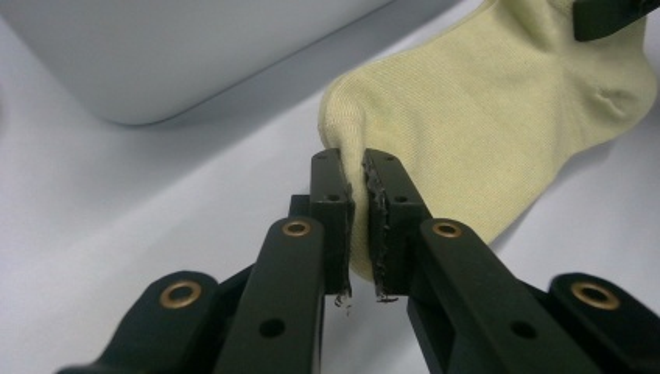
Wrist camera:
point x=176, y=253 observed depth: 130 millimeters.
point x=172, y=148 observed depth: 151 millimeters.
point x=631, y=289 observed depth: 155 millimeters.
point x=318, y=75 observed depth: 186 millimeters.
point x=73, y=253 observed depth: 124 millimeters.
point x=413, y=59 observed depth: 142 millimeters.
